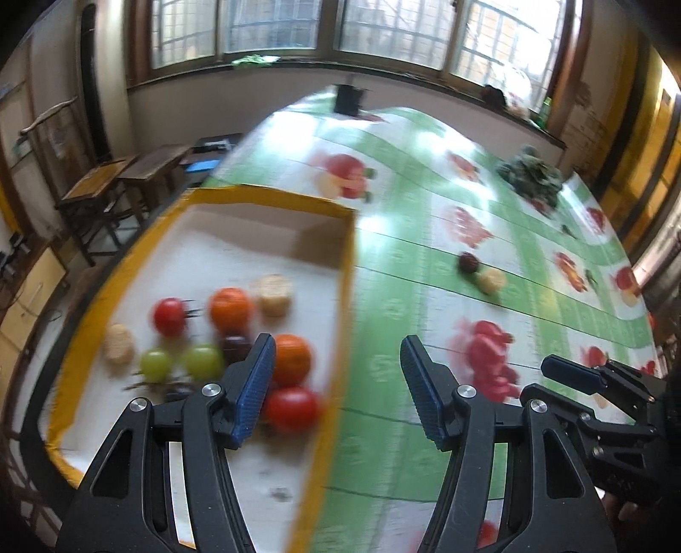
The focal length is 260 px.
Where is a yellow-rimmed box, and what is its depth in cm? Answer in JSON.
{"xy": [216, 238], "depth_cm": 24.3}
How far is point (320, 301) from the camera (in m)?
0.220
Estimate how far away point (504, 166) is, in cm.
48.1
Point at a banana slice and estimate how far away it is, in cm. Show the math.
Position in the image: (273, 289)
Edge pixels: (273, 274), (273, 316)
Size in pixels = 316 - 274 = 42 px
True size: about 3.5 cm
Depth = focal length * true size / size in pixels = 260 * 3.5 / 42 = 21.7 cm
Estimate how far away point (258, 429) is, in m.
0.147
